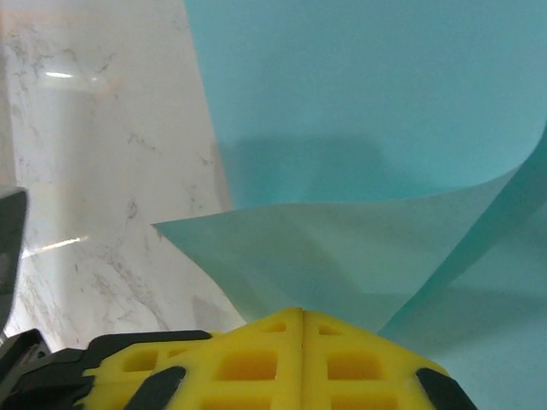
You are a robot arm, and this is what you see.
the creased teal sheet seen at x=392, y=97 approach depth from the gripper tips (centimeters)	1.8
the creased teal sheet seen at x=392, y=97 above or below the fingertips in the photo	above
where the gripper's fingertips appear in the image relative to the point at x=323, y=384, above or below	above
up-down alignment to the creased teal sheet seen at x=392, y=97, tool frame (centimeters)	up by 5.4
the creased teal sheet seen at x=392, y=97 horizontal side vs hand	right
